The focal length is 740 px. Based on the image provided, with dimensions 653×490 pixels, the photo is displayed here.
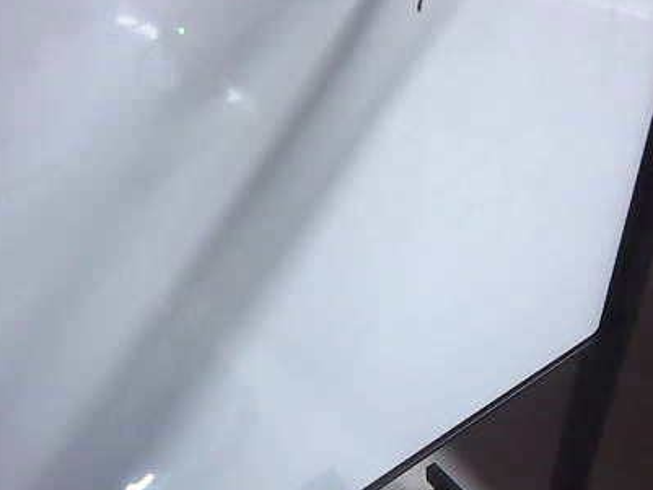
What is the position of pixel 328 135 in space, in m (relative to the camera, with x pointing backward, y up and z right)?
(-0.406, 0.059, 0.001)

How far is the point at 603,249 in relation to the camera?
0.68 m

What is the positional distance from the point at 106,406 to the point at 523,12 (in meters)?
0.34

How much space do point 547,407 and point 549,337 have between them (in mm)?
887

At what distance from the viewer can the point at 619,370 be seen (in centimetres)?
80.7

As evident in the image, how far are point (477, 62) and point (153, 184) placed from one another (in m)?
0.21

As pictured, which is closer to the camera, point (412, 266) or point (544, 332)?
point (412, 266)

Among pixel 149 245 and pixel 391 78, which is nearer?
pixel 149 245

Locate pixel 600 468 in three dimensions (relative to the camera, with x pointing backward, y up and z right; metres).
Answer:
(-1.396, -0.426, 0.521)

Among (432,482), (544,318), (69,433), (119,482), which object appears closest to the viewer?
(69,433)

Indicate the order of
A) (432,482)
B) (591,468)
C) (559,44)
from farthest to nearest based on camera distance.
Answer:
1. (432,482)
2. (591,468)
3. (559,44)

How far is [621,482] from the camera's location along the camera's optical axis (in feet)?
4.49

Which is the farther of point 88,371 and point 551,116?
point 551,116

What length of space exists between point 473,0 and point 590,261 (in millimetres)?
331

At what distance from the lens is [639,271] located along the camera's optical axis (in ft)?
2.33

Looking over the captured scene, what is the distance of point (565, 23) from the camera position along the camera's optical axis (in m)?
0.48

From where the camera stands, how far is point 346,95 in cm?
40.1

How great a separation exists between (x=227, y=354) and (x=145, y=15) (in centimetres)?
20.7

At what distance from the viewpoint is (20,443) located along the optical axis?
382mm

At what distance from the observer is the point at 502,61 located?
1.524ft

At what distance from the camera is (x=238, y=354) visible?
0.45 metres

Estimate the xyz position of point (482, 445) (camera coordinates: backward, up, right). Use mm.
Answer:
(-1460, -401, 313)

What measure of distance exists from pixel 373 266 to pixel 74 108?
0.758 ft
